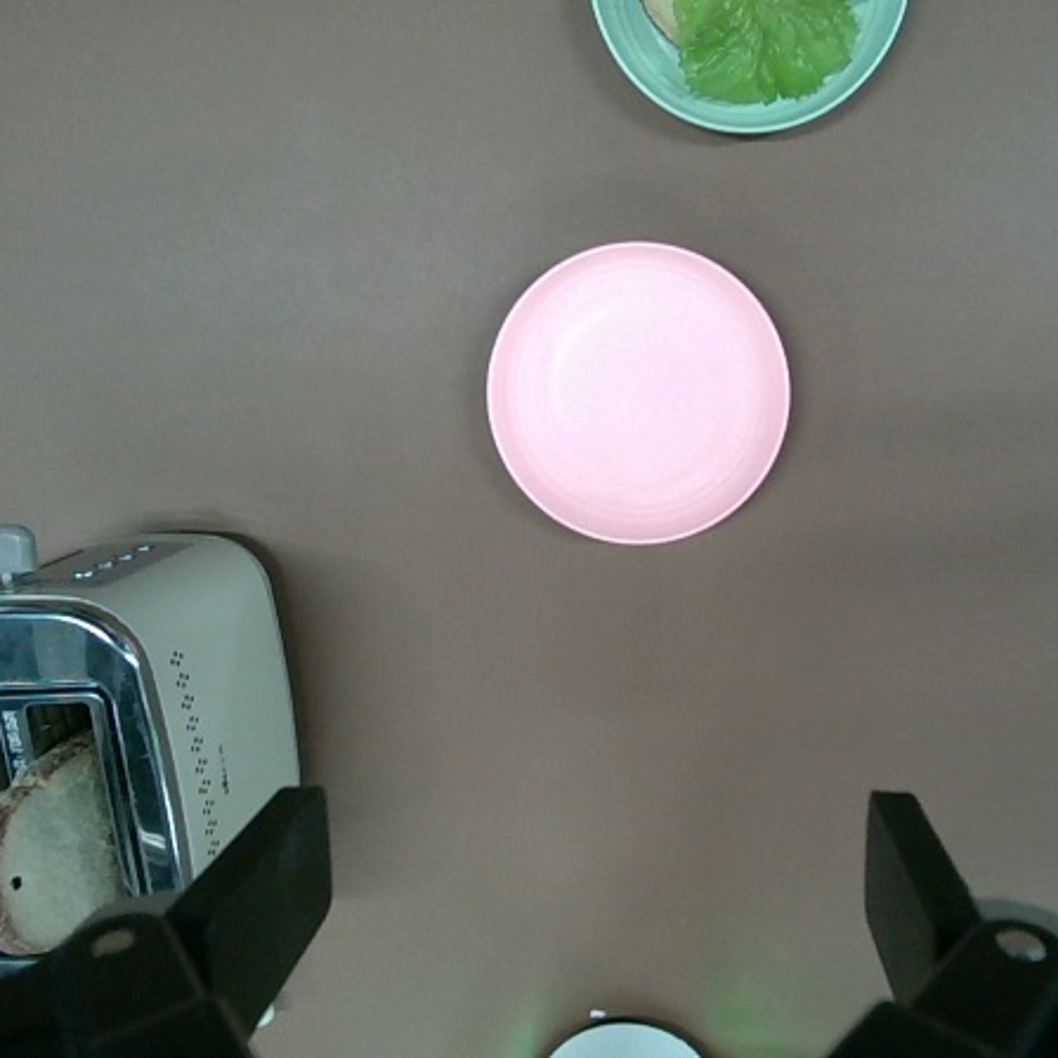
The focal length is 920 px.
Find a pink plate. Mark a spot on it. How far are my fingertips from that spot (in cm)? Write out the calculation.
Where the fingertips would meet: at (597, 847), depth ≈ 16.4 cm
Pink plate: at (638, 371), depth ≈ 62.1 cm
Forward = object depth - fingertip depth = 62.1 - 16.4 = 45.7 cm
Right of the fingertips ≈ 0.0 cm
Down from the fingertips ≈ -15.0 cm
Straight-line distance = sqrt(forward^2 + right^2 + down^2) = sqrt(45.7^2 + 0.0^2 + (-15.0)^2) = 48.1 cm
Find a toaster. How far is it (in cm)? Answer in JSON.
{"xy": [140, 643], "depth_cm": 49.1}
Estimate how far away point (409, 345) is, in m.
0.622
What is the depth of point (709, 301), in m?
0.604
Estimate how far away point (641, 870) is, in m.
0.692
